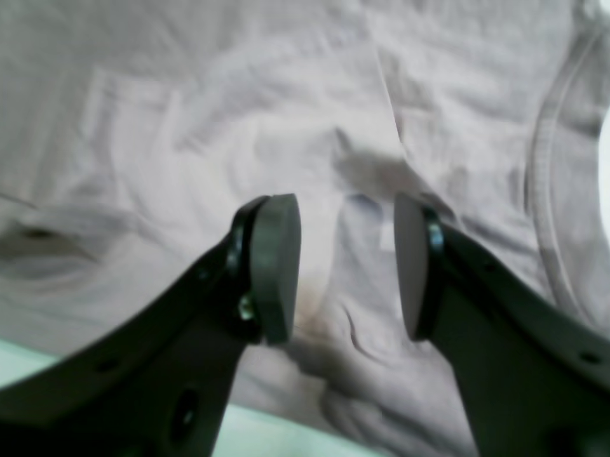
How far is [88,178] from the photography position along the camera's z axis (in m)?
0.231

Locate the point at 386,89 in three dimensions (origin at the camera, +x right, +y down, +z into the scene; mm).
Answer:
(50, -86, 210)

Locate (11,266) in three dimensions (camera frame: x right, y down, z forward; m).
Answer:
(-0.182, 0.024, 0.237)

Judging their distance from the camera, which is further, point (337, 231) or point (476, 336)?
point (337, 231)

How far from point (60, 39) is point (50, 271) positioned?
163mm

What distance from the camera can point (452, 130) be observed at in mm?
194

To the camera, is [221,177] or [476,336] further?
[221,177]

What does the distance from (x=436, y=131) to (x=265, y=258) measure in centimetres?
15.5

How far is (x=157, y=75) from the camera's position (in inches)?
9.52

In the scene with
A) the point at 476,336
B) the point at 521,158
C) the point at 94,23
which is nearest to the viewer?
the point at 476,336

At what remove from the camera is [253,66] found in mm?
226

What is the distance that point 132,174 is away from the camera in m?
0.229

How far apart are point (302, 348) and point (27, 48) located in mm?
283

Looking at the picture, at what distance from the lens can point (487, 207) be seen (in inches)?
7.05

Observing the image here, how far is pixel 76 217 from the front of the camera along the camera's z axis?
0.225 meters

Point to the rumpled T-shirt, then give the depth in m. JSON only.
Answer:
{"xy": [157, 126], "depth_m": 0.233}

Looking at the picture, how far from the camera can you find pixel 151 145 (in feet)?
0.759

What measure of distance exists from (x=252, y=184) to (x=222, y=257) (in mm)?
133
